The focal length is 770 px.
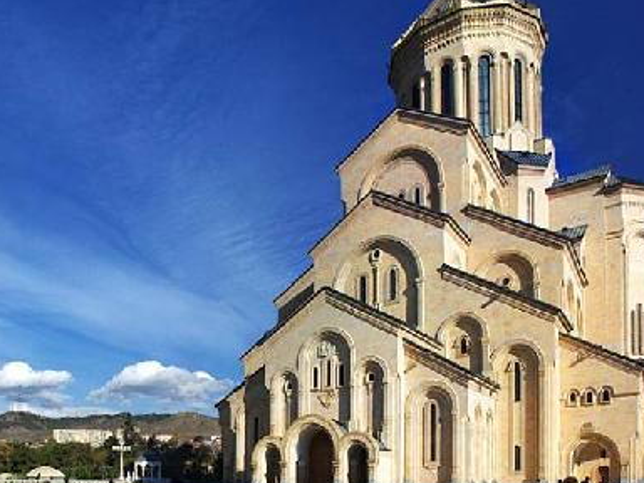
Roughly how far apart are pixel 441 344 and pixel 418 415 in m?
4.80

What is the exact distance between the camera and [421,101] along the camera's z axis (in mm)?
52244

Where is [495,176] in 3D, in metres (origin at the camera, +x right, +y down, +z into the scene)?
(10.54, -3.94, 48.77)

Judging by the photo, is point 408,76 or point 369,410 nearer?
point 369,410

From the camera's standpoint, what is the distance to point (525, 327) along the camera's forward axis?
37.1 metres

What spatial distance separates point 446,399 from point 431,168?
15192mm

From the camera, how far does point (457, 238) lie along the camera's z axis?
40.8 m

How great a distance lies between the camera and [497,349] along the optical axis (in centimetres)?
3748

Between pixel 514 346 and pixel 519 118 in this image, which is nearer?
pixel 514 346

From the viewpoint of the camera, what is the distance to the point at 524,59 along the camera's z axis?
5193 cm

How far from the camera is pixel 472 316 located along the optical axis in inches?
1494

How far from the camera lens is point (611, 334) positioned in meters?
50.4

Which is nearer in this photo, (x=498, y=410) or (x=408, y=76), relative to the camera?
(x=498, y=410)

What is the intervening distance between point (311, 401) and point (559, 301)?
14304 mm

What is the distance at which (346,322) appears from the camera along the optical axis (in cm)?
3518

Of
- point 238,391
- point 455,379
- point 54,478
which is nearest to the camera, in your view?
point 455,379

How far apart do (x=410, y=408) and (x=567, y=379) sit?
8.74 metres

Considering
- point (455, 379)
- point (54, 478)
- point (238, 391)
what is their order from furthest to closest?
point (54, 478) > point (238, 391) > point (455, 379)

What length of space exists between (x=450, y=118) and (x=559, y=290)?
10.9 metres

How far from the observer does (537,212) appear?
170ft

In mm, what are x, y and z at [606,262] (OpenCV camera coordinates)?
(18182, 1378, 51890)

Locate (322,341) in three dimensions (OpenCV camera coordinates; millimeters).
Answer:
(12, 4631, 35868)

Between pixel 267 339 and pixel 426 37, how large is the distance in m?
25.3
